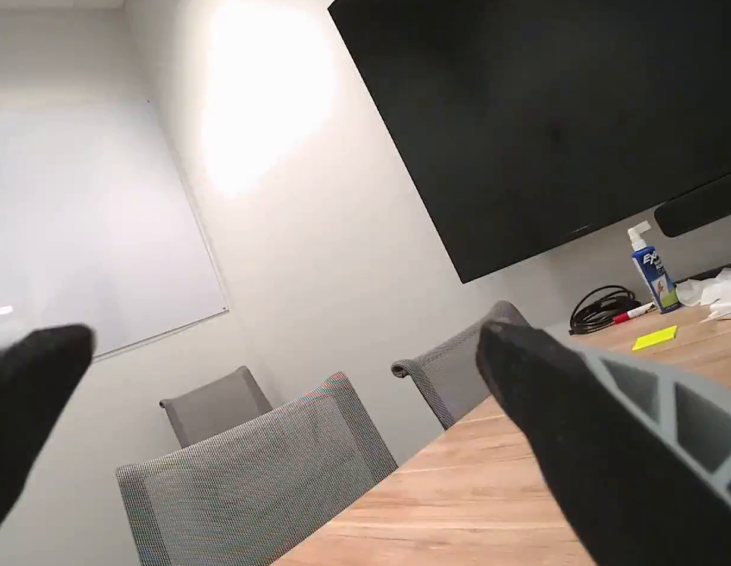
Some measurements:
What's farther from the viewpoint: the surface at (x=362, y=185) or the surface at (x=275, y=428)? the surface at (x=362, y=185)
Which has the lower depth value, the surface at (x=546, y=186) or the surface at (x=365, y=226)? the surface at (x=546, y=186)
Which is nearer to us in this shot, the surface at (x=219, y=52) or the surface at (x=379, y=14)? the surface at (x=379, y=14)
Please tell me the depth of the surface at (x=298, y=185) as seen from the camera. about 2.24 meters
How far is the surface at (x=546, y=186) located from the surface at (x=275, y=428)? about 0.86 meters
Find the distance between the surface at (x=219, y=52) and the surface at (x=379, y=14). about 1.06 meters
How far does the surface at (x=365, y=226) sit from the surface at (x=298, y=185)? about 0.36 meters
